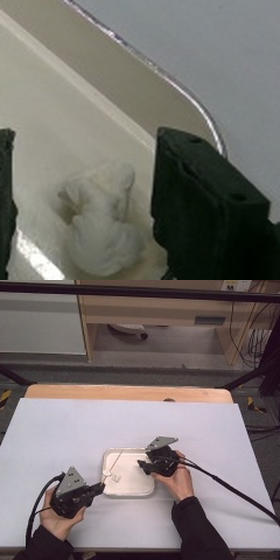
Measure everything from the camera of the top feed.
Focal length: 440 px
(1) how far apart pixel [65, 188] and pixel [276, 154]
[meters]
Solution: 0.068 meters
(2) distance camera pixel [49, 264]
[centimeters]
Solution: 10.8 centimeters
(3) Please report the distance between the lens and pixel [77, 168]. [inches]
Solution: 4.8 inches
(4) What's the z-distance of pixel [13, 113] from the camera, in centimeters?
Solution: 12.7 centimeters
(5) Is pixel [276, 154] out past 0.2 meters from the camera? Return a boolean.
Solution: False
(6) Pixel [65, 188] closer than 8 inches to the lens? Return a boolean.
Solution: True
